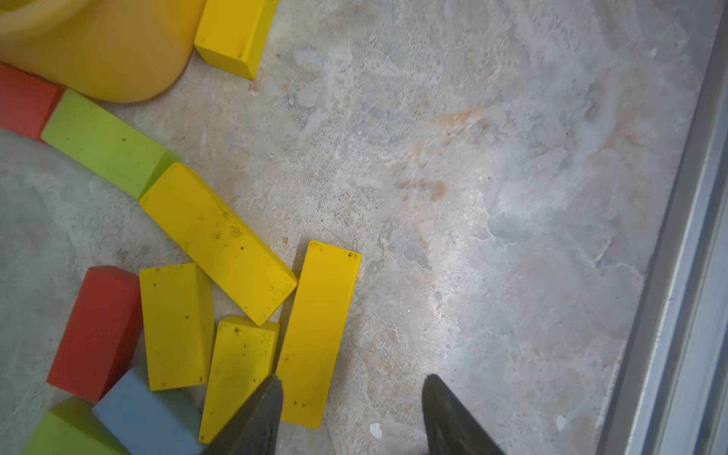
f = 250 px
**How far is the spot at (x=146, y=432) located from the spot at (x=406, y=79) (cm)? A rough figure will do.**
22 cm

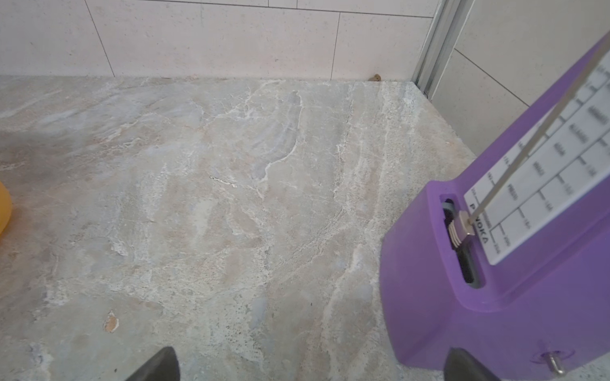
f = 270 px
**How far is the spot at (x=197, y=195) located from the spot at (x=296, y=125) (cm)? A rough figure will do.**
14 cm

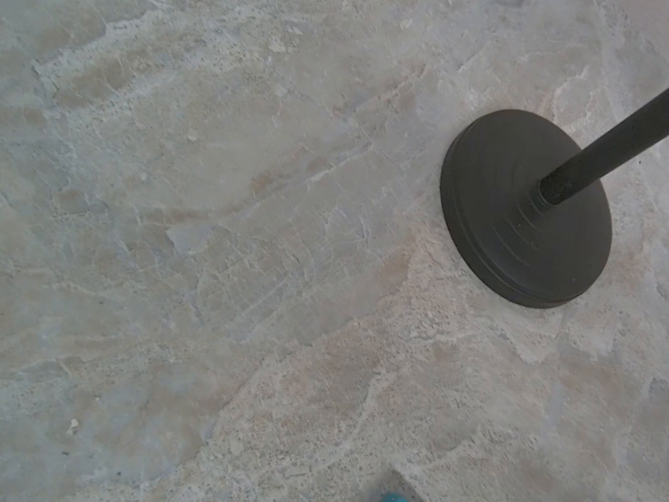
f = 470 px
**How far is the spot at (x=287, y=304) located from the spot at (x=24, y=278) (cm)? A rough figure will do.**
9 cm

